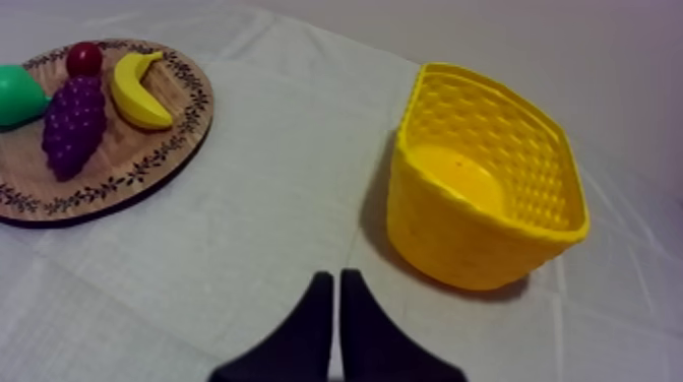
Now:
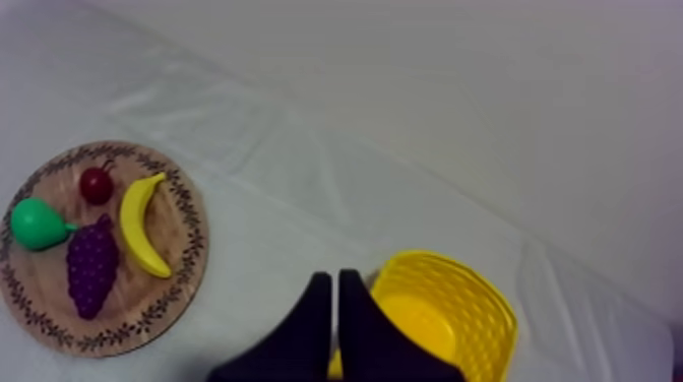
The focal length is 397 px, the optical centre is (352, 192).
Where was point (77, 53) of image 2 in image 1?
out of view
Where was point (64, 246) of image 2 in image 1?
[40, 120]
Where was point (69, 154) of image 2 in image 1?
[54, 52]
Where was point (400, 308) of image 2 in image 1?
[434, 157]
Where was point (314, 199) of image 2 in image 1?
[319, 75]
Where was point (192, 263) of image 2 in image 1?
[197, 116]
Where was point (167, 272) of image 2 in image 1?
[168, 119]
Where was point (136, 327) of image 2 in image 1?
[126, 179]
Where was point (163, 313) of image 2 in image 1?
[162, 161]
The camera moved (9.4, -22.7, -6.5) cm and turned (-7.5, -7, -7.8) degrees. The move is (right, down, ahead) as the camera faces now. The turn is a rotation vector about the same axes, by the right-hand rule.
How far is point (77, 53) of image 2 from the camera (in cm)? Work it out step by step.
Match in image 1: out of view, so can't triangulate
Depth ~ 56.6 cm
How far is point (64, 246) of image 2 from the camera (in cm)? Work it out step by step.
Match in image 1: (40, 120)
Lens distortion: too large to triangulate
Depth ~ 40.4 cm
